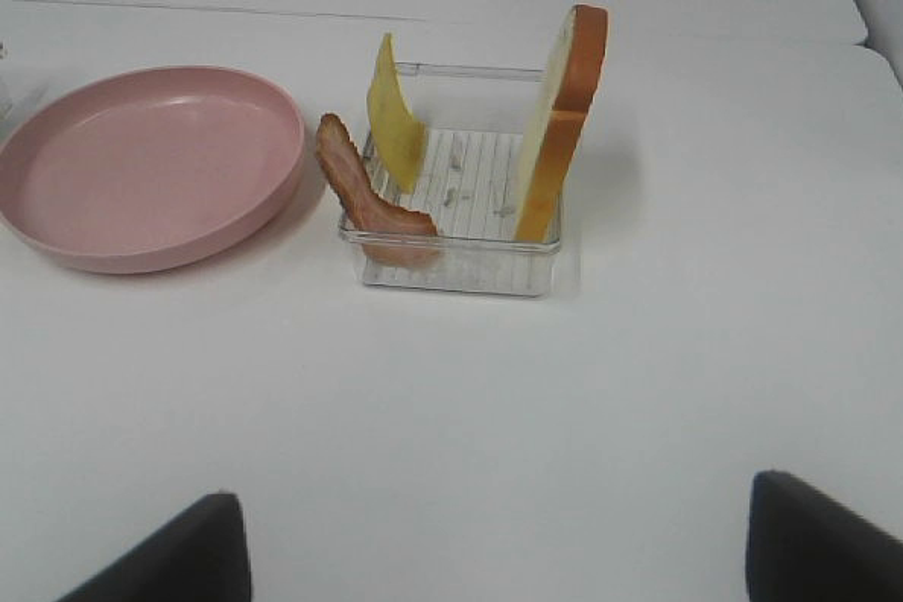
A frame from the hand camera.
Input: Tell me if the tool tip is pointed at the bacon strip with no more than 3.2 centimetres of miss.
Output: no
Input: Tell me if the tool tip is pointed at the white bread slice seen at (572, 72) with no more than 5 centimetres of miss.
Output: no
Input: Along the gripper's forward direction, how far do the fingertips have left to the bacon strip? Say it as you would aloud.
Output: thirty-five centimetres
